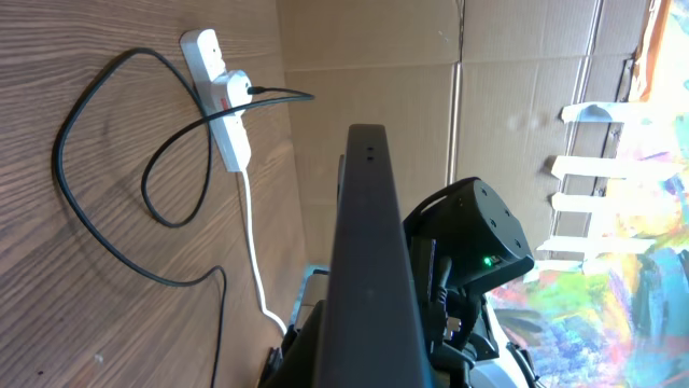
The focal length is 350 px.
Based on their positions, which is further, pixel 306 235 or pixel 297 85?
pixel 306 235

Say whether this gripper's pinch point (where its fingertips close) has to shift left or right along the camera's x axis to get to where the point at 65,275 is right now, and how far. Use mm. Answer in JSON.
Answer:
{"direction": "left", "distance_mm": 213}

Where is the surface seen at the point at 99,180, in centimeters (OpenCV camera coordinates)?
(-21.3, -1.2, 30.1)

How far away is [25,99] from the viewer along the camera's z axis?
0.239m

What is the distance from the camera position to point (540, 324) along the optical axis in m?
1.224

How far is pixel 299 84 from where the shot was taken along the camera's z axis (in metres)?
0.925

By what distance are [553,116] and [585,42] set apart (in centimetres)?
19.0

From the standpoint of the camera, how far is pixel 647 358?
1.242 metres

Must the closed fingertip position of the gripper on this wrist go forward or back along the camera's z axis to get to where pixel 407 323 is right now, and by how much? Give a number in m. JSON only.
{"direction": "back", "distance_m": 0.031}

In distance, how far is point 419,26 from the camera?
0.870 m

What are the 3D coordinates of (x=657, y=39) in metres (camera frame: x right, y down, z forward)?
(0.767, -0.382, 0.855)

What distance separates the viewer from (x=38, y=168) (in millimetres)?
247

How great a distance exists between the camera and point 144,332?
1.152 feet

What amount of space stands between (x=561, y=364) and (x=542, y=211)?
65.5 centimetres

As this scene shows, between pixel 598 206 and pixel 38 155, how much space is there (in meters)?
1.260

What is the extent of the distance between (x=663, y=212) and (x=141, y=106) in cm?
134.4

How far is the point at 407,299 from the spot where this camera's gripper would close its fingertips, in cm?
3.2

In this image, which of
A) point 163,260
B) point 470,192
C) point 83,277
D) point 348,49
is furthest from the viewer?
point 348,49

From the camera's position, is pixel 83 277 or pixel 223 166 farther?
pixel 223 166

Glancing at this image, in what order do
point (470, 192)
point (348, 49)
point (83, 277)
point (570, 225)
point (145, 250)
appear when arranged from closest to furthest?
1. point (470, 192)
2. point (83, 277)
3. point (145, 250)
4. point (348, 49)
5. point (570, 225)

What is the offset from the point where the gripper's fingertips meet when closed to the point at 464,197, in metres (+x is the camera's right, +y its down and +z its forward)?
(0.075, -0.032, 0.121)

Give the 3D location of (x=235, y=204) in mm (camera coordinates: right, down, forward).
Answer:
(-183, 16, 580)

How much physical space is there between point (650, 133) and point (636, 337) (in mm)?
736

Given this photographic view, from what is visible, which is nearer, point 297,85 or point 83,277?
point 83,277

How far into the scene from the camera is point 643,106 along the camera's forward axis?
36.17 inches

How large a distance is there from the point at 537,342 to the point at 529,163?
69.3cm

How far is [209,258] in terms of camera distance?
0.488 metres
